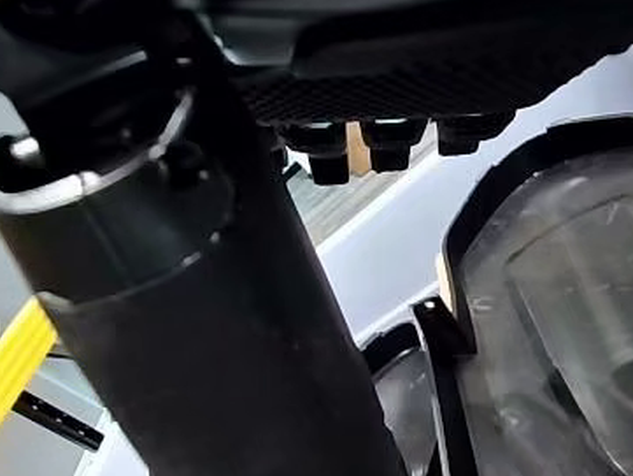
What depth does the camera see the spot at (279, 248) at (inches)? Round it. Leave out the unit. 3
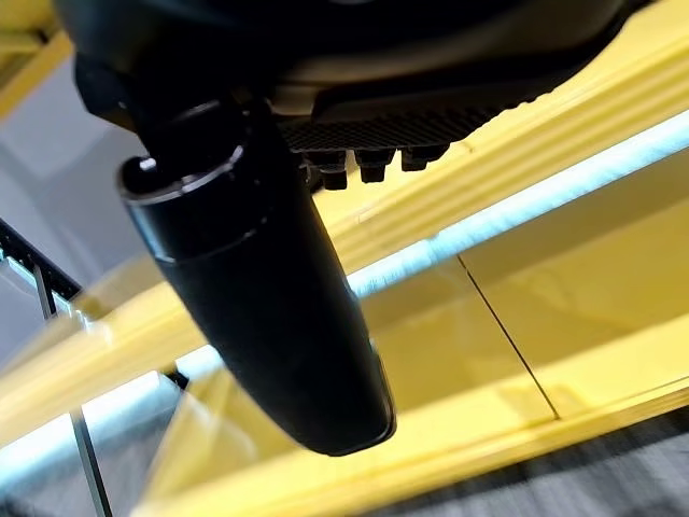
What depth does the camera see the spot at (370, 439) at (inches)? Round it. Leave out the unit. 3
